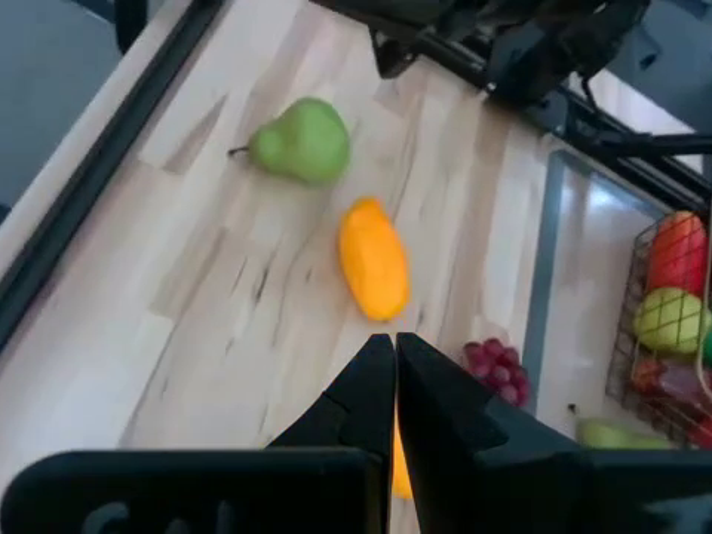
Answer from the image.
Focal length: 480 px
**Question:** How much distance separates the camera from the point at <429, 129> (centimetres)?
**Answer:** Roughly 55.2 centimetres

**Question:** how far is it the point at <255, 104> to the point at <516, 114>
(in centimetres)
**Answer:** Roughly 34.5 centimetres

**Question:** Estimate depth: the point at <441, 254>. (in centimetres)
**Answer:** Roughly 50.0 centimetres

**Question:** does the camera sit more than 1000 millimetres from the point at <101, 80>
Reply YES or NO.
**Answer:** YES

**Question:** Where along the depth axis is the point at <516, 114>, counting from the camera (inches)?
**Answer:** Roughly 24.6 inches

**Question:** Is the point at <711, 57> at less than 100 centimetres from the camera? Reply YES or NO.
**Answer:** NO

